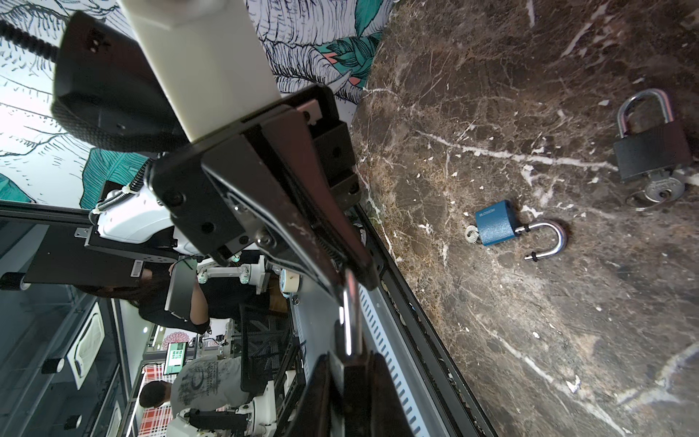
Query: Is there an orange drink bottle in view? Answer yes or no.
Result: no
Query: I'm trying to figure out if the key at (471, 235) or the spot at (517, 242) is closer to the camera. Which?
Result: the spot at (517, 242)
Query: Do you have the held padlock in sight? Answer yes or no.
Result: yes
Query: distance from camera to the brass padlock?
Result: This photo doesn't show any brass padlock.
